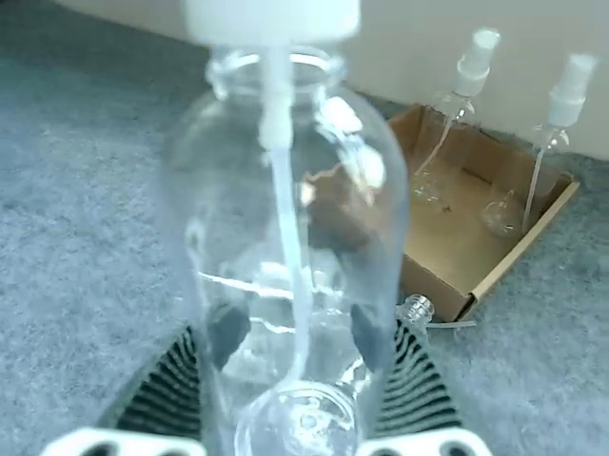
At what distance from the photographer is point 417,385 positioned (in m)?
0.089

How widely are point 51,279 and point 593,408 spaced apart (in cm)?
36.5

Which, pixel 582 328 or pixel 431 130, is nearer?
pixel 582 328

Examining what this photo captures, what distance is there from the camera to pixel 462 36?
0.401 metres

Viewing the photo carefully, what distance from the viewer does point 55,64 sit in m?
0.498

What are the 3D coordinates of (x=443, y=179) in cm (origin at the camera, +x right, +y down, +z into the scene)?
(11.3, -4.3, 37.6)

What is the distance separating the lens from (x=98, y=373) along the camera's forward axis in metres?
0.263

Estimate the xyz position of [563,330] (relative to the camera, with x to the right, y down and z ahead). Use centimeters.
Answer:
(16.9, 6.9, 29.3)

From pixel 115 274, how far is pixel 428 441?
0.288 metres

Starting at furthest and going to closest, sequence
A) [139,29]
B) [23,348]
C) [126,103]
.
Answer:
[139,29] → [126,103] → [23,348]

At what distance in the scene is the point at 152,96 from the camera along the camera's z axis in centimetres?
46.1

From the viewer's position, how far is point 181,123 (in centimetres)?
42.9

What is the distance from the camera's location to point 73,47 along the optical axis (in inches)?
20.66

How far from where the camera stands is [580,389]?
0.266 m

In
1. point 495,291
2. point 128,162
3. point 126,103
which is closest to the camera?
point 495,291

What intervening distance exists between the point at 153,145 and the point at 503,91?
340 millimetres

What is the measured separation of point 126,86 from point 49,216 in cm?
19.3

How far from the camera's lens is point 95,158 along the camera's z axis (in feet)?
1.288

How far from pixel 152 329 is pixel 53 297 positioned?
0.076m

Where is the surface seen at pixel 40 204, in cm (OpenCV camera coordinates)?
(-22.5, -1.9, 35.3)

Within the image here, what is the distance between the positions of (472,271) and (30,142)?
409mm

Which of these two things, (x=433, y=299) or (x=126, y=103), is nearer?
(x=433, y=299)

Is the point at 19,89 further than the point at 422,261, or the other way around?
the point at 19,89
